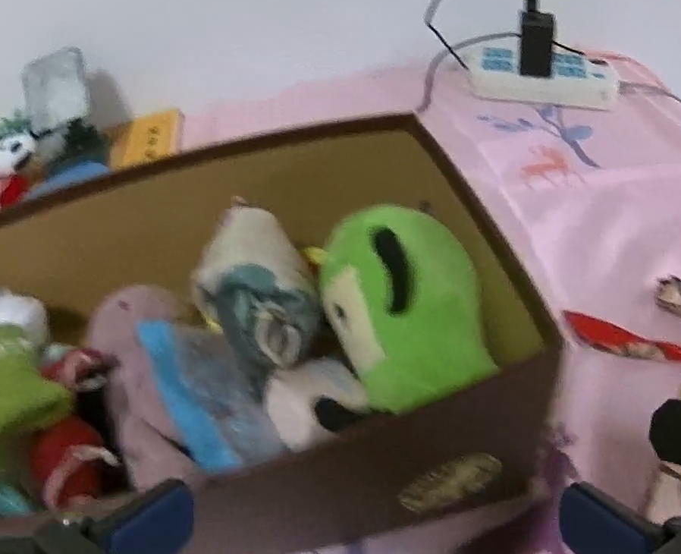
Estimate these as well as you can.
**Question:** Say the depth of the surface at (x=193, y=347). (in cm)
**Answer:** ~26.6 centimetres

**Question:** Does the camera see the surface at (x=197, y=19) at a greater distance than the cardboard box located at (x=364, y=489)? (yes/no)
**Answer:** yes

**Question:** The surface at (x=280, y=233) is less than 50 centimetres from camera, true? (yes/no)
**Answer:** yes

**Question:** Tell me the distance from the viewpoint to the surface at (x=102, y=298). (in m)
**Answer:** ~0.359 metres

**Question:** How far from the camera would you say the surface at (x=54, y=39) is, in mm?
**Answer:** ~519 millimetres

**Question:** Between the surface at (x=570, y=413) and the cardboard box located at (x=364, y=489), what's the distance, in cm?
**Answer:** ~13.7 centimetres

